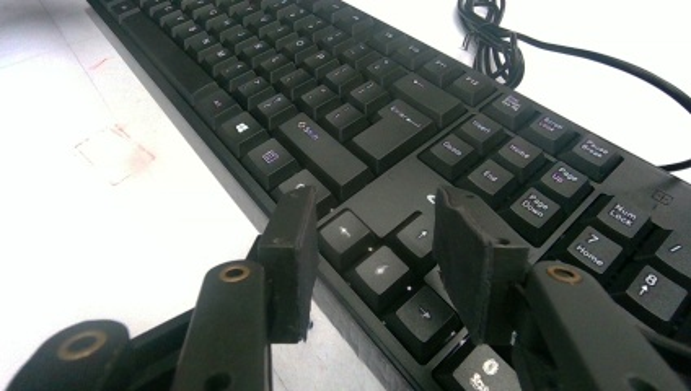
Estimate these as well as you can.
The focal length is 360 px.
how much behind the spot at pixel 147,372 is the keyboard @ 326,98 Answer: ~10.7 centimeters
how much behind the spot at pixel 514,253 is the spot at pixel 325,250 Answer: ~5.7 centimeters
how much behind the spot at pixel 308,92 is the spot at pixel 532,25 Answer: ~7.2 centimeters
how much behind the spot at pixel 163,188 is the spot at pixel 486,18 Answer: ~7.8 centimeters
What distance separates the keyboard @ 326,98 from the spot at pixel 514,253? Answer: ~12.1 centimeters
